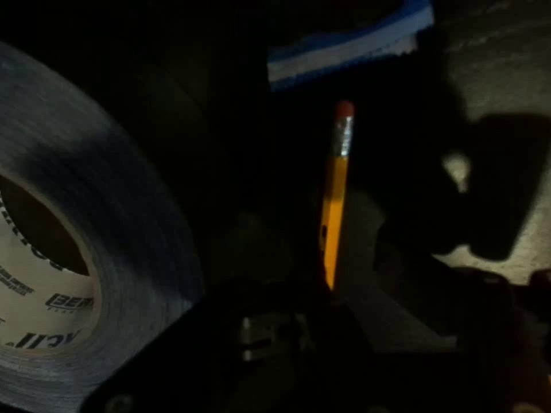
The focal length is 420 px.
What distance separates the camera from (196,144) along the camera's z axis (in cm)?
16.0

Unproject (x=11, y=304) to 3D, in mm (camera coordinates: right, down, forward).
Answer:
(-111, 41, 178)

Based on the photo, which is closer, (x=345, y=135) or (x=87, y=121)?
(x=87, y=121)

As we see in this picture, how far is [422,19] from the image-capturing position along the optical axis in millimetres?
114

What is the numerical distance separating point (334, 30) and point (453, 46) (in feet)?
0.127

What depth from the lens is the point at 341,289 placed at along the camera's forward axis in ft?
0.592

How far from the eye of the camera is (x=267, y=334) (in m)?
0.119

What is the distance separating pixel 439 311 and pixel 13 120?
5.08 inches

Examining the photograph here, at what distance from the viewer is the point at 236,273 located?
188 mm

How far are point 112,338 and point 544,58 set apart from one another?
16.8cm

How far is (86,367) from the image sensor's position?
0.159 meters

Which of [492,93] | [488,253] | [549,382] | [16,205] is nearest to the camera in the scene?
[549,382]

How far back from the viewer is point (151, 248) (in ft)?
0.423

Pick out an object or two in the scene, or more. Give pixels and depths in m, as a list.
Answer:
- tape (138, 247): 0.130 m
- blue-and-white packet (350, 48): 0.123 m
- pencil (334, 207): 0.154 m

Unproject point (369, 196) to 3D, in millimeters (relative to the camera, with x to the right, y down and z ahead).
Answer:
(36, -4, 159)

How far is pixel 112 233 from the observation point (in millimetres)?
129

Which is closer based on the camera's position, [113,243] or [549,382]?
[549,382]

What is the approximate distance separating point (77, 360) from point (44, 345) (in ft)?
0.050
